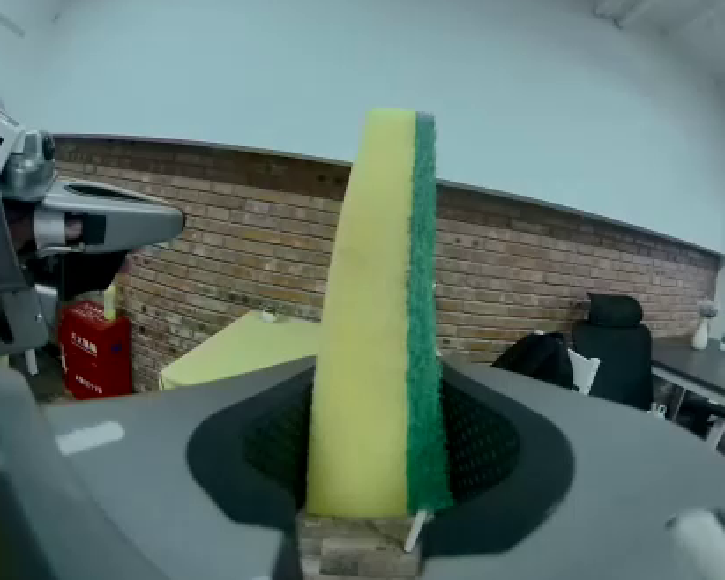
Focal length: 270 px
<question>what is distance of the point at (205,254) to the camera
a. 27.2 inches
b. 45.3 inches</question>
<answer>b</answer>
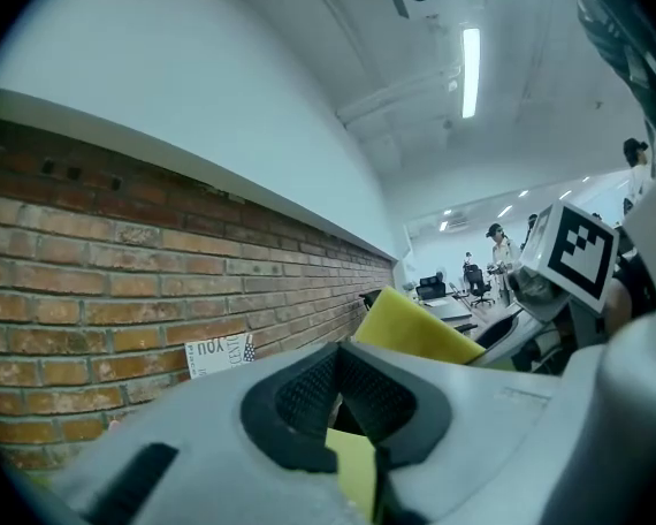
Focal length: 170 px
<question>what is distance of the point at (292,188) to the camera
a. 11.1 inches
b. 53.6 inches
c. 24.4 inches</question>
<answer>c</answer>
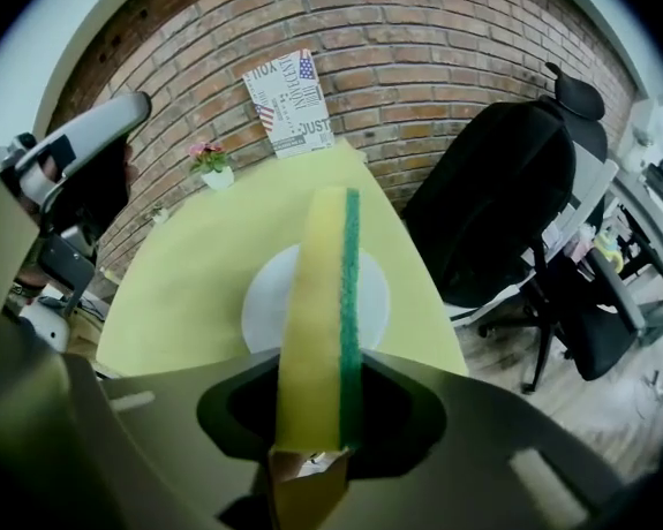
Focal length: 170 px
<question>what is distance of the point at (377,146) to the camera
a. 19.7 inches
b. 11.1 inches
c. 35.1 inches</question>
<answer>a</answer>
